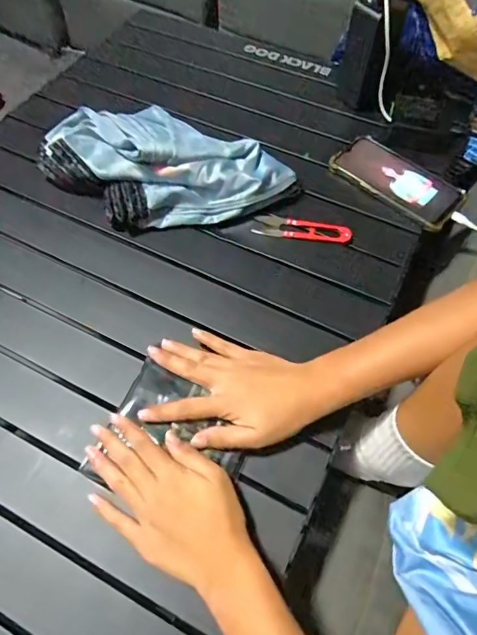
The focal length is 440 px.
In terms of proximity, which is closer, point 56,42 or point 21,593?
point 21,593

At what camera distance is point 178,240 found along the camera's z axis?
0.527 m

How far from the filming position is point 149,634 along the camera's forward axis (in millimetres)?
334

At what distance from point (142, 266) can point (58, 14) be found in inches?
49.22

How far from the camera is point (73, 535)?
36.7 centimetres

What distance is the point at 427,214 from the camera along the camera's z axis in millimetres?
542

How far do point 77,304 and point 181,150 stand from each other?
214 mm

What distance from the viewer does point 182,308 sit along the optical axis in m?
0.484

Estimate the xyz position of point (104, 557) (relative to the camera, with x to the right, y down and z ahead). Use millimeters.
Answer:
(-109, 195, 360)

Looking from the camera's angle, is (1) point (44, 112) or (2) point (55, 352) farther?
(1) point (44, 112)

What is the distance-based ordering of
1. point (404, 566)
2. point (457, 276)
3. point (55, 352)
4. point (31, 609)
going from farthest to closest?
point (457, 276) > point (55, 352) > point (404, 566) > point (31, 609)

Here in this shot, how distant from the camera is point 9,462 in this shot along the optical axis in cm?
39.3

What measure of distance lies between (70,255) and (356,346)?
339mm

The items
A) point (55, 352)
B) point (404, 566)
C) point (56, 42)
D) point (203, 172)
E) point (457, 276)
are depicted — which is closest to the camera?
point (404, 566)

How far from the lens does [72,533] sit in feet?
1.207

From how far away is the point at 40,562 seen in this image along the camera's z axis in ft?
1.169

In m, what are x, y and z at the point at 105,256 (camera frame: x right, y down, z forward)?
(-0.155, -0.071, 0.516)

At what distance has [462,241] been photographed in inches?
23.74

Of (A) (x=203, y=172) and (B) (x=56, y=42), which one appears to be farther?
(B) (x=56, y=42)

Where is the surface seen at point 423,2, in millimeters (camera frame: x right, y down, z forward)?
(242, -412, 579)

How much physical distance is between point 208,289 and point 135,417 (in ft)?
0.538

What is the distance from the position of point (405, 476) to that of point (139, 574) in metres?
0.255

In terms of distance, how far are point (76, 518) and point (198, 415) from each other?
132 millimetres
